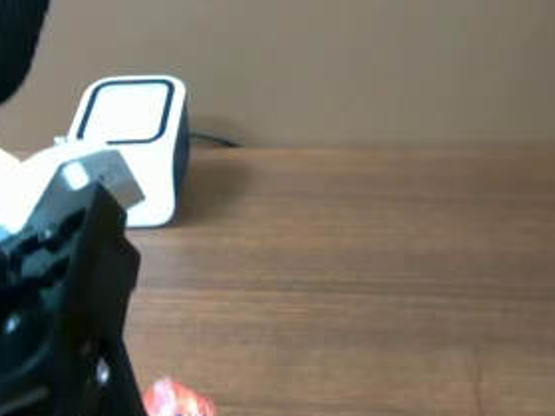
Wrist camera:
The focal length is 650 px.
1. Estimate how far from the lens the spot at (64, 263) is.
5.9 in
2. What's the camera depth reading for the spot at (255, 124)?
24.8 in
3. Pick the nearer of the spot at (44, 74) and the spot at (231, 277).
The spot at (231, 277)
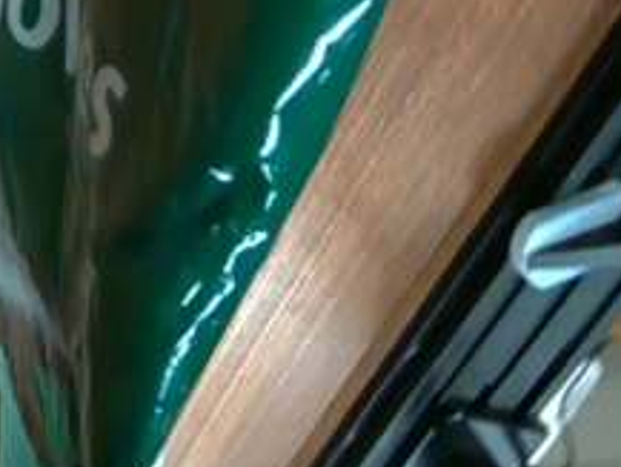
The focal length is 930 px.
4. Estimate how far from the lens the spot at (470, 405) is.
13.7 in
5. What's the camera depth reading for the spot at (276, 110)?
2.7 in
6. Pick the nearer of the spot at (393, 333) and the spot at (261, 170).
The spot at (261, 170)
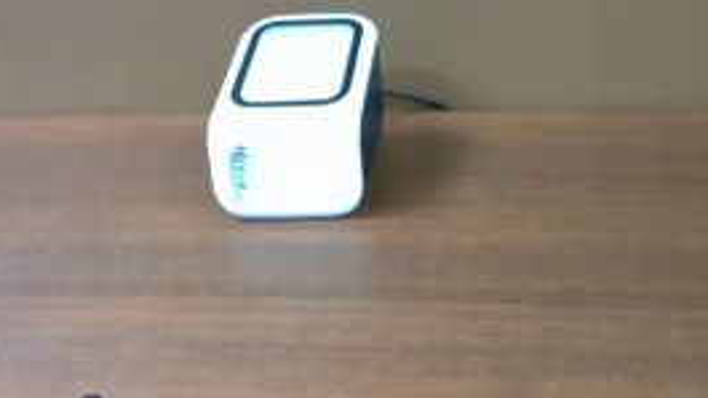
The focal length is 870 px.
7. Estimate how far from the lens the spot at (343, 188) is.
20.2 in
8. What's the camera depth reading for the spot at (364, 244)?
19.5 in
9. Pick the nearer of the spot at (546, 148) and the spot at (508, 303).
The spot at (508, 303)
